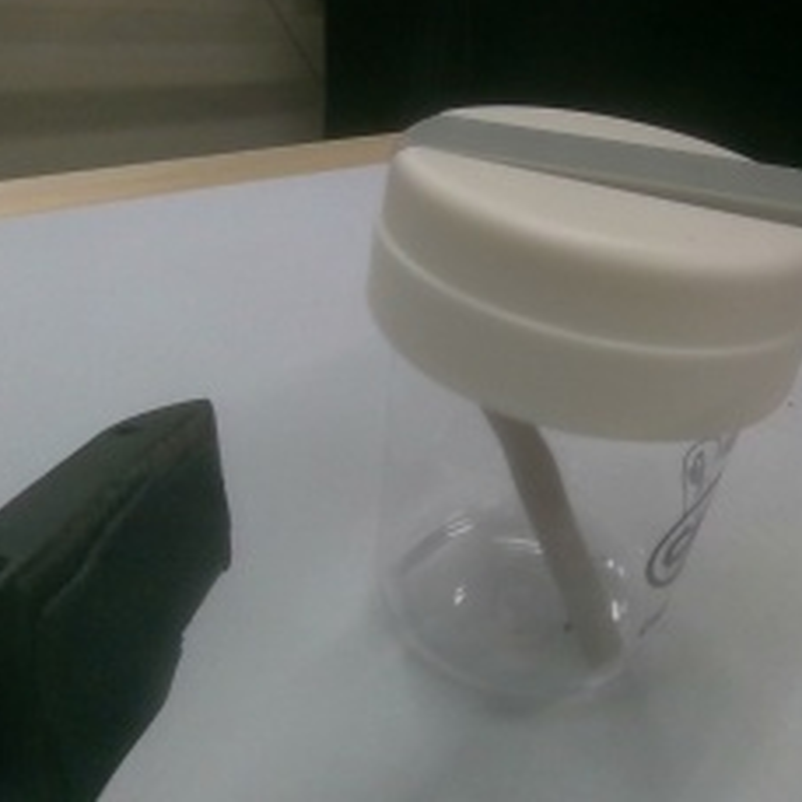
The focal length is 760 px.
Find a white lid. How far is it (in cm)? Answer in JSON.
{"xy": [604, 306], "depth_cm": 10.7}
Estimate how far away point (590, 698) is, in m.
0.178
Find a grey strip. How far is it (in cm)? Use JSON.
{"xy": [758, 190], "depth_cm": 13.0}
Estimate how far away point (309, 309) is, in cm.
31.1
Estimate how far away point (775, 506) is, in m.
0.250
